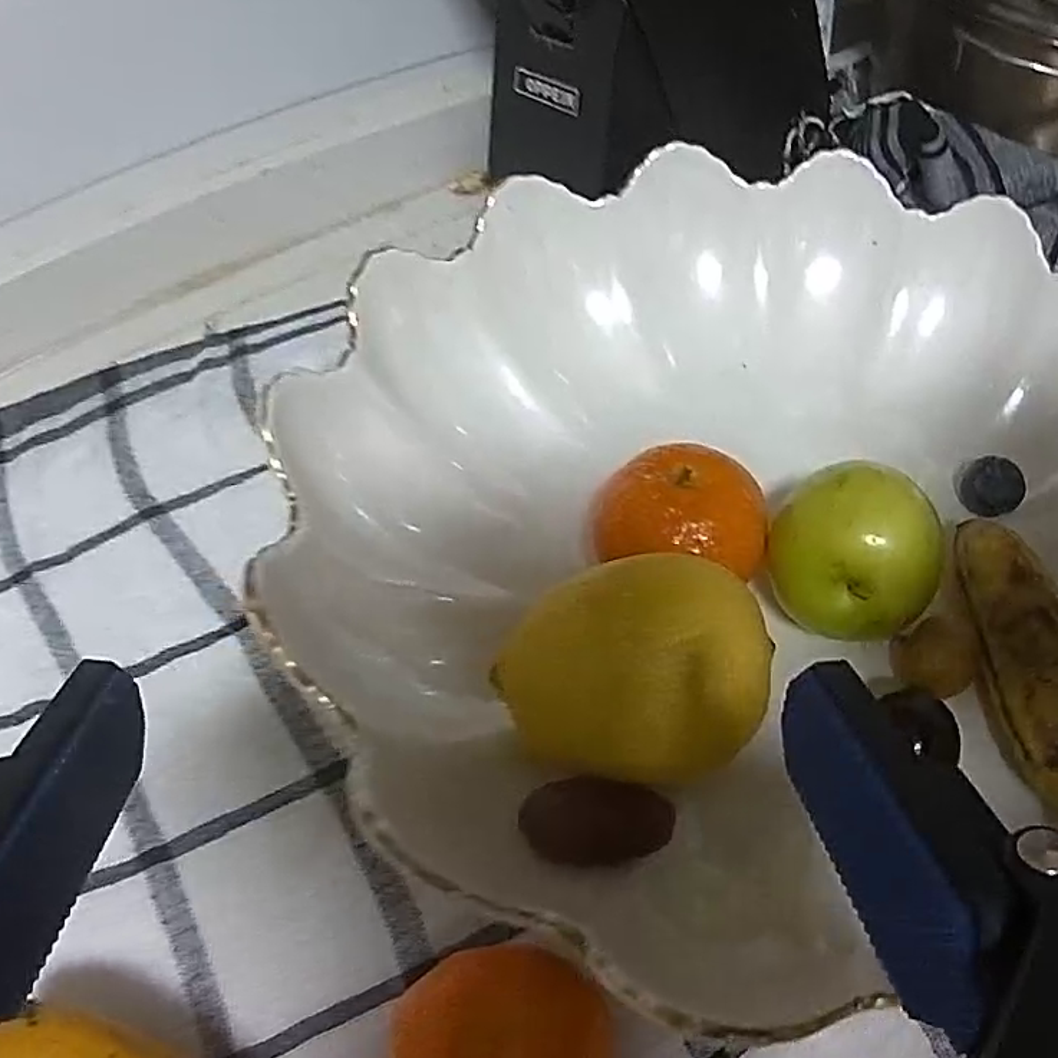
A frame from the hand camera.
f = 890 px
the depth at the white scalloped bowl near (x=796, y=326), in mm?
303 millimetres
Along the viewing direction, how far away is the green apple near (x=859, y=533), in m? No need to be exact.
0.20 metres
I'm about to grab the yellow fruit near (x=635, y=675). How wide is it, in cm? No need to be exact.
6 centimetres
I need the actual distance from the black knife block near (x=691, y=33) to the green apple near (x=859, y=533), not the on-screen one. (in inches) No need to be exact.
9 inches
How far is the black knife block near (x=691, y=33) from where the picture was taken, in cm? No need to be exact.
33 centimetres
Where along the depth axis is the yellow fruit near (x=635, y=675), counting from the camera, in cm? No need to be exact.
18 centimetres
